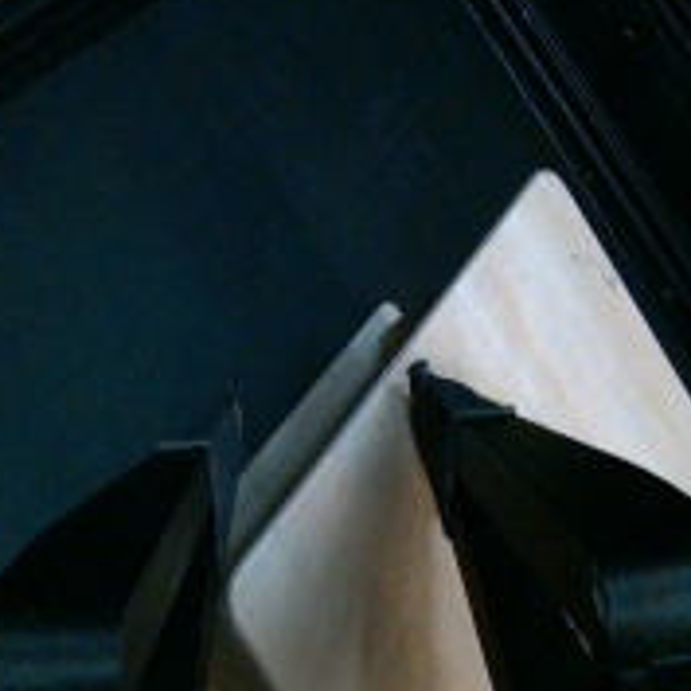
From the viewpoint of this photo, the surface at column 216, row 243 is 27.3 centimetres away.
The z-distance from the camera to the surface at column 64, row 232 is 24.2 centimetres.
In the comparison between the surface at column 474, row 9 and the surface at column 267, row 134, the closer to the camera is the surface at column 267, row 134.
